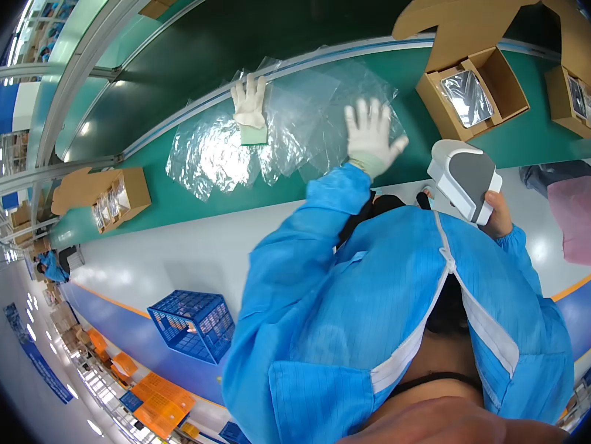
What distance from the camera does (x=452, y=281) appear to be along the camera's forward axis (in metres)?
0.155

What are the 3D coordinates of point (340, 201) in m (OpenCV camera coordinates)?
(0.074, -0.033, 0.373)

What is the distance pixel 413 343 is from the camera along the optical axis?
121 mm

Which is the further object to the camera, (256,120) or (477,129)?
(256,120)

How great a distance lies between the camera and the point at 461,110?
5.631 ft

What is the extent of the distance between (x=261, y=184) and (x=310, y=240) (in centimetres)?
26.4

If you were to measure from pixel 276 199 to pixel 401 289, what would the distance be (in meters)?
0.417

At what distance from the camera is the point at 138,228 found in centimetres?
85.8

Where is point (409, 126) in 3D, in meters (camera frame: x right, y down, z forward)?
(0.243, -0.204, 0.412)

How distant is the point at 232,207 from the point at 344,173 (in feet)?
1.122

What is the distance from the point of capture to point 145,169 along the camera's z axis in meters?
0.700

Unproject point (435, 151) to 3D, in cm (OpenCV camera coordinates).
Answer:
(21.7, -10.8, 29.1)

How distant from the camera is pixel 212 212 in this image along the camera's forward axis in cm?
64.0

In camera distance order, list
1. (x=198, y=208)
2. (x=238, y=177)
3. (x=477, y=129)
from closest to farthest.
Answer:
(x=477, y=129), (x=238, y=177), (x=198, y=208)

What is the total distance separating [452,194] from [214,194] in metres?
0.568

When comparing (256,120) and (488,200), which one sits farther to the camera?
(256,120)

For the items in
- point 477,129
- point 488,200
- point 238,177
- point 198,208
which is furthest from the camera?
point 198,208

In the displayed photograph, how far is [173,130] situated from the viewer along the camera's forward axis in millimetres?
612

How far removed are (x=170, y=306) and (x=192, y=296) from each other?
244 millimetres

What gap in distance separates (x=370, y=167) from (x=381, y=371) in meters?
0.365

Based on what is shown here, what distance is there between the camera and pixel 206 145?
57.8 cm

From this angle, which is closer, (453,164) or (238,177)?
(453,164)

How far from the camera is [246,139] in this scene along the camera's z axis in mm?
520
